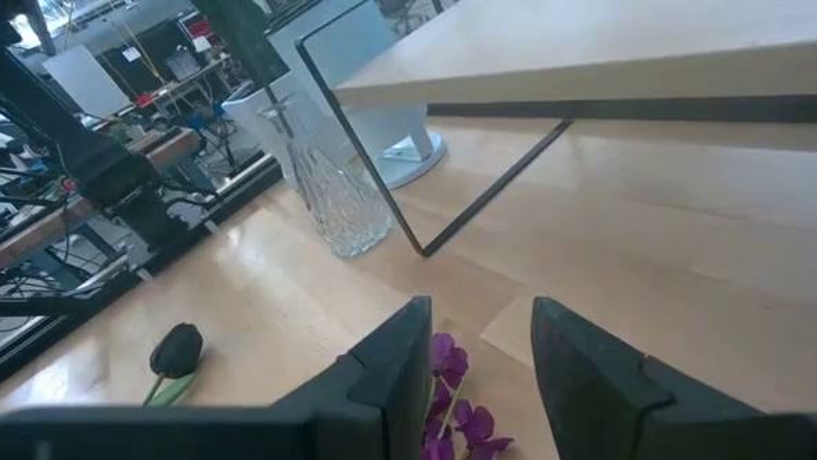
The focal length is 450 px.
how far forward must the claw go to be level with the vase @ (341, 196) around 0.302 metres
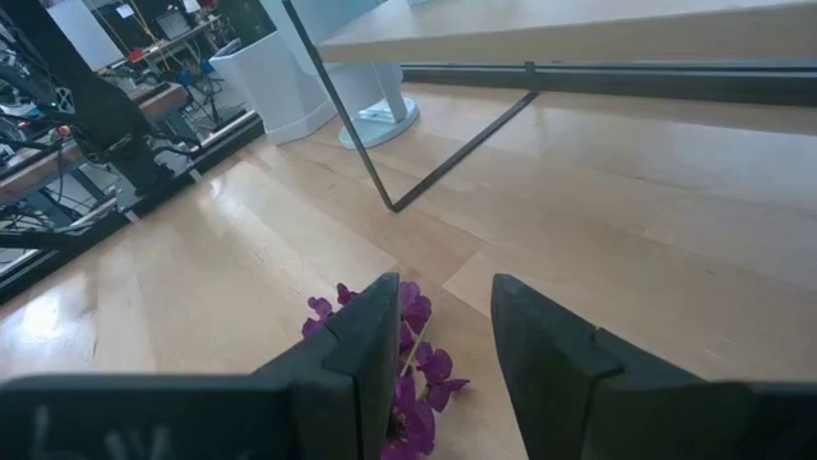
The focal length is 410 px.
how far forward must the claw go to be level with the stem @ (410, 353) around 0.083 metres
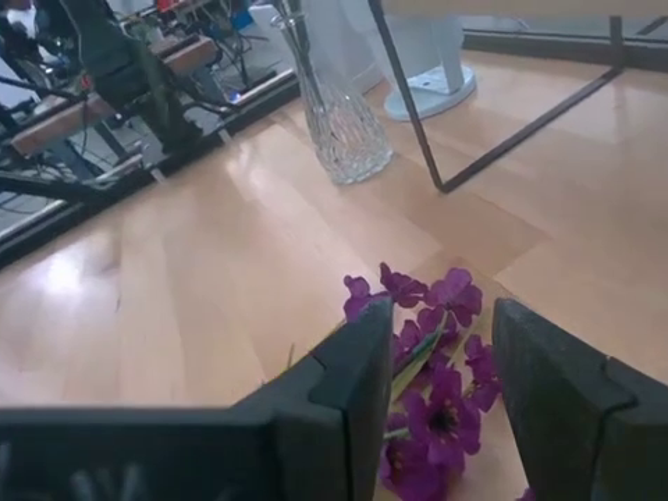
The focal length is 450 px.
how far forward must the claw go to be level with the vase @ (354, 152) around 0.316 metres
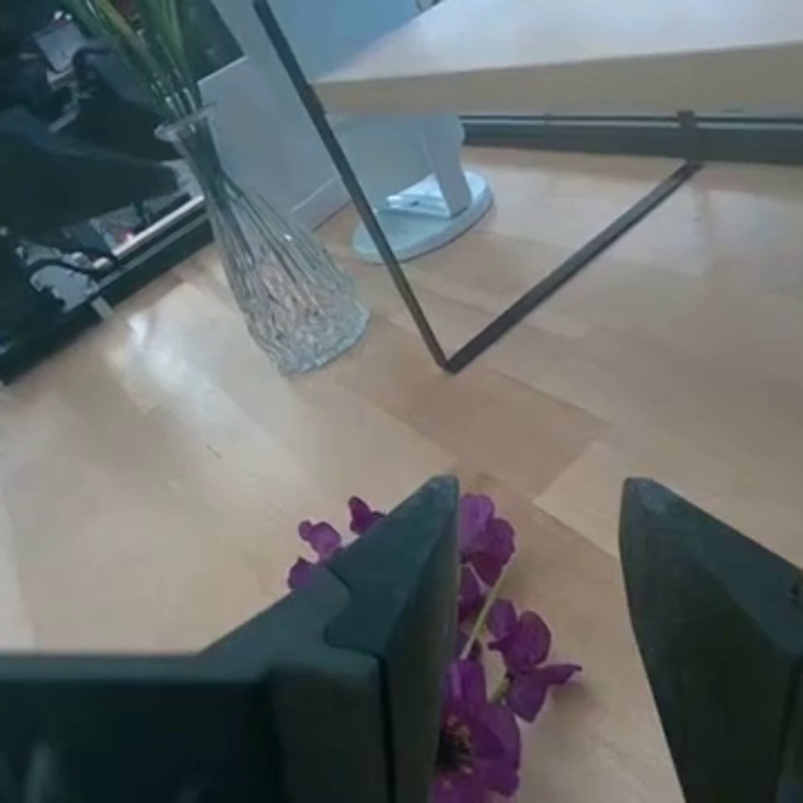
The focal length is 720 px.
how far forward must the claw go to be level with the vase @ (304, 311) around 0.307 metres
